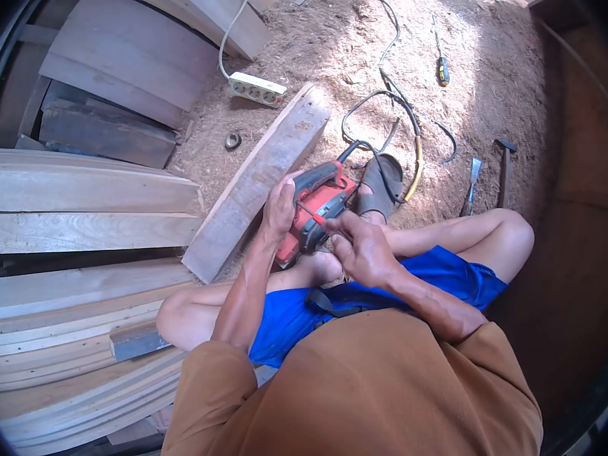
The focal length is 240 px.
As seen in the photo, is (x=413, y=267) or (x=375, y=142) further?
(x=375, y=142)

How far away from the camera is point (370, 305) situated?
388 millimetres

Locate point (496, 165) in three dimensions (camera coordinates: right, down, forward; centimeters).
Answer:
(57.8, -18.9, 50.8)

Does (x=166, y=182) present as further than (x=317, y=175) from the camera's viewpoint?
Yes

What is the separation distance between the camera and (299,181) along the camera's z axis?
1.445 ft

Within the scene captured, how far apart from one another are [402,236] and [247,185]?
14.57 inches

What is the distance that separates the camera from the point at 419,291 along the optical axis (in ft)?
0.990

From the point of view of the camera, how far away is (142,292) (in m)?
0.503

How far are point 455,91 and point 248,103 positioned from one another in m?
0.613

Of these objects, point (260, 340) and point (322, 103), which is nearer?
point (260, 340)

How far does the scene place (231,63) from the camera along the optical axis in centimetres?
55.2

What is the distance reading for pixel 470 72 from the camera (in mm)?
482

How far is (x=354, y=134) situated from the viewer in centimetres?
56.8

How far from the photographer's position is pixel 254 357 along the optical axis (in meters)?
0.431

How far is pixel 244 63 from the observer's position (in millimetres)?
549

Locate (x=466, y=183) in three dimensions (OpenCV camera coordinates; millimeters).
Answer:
(463, -129, 541)

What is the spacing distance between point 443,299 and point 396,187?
0.339m

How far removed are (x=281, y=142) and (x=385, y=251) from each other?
1.114 feet

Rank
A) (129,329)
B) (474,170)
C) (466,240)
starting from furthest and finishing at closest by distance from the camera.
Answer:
(474,170) → (129,329) → (466,240)

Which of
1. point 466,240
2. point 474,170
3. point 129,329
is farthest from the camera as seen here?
point 474,170

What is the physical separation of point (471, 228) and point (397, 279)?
8.94 inches

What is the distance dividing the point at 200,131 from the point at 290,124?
12.73 inches

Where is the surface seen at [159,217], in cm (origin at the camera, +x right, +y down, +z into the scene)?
(-37.5, -2.9, 52.7)
